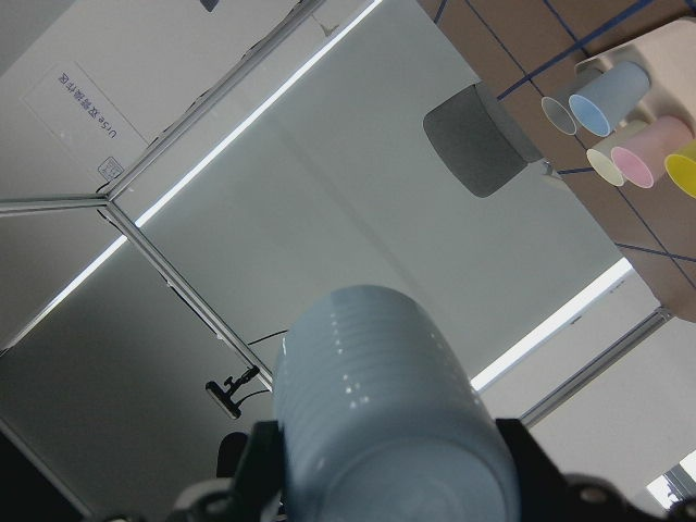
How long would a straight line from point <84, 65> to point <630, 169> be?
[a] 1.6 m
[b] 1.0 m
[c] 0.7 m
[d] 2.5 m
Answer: [d]
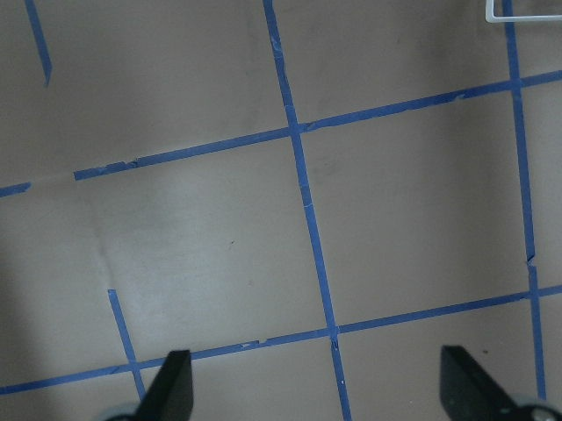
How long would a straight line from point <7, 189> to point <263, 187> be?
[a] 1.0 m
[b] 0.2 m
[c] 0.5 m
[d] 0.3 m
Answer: [d]
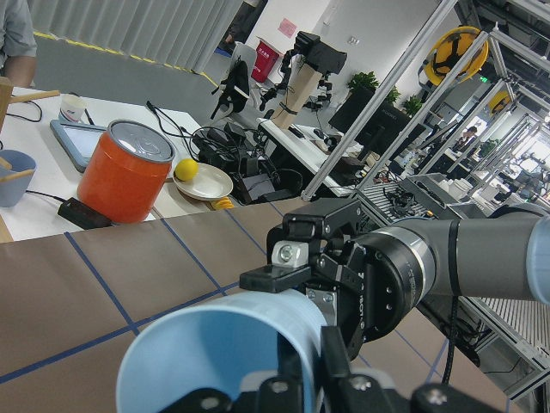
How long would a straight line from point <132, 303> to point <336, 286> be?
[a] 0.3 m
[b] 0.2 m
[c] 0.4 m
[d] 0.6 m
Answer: [d]
